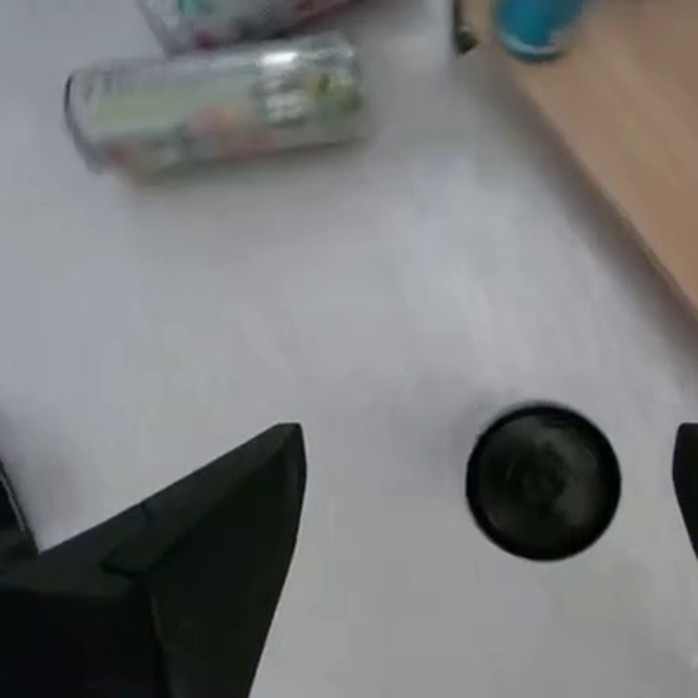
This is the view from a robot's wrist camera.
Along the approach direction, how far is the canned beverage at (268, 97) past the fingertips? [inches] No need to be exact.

11 inches

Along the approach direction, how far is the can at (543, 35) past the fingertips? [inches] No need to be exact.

10 inches

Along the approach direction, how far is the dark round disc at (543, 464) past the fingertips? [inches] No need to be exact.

4 inches

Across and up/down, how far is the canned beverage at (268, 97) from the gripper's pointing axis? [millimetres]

left by 103 millimetres; up by 63 millimetres

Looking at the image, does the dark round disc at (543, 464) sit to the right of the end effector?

yep

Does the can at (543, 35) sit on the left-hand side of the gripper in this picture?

nope

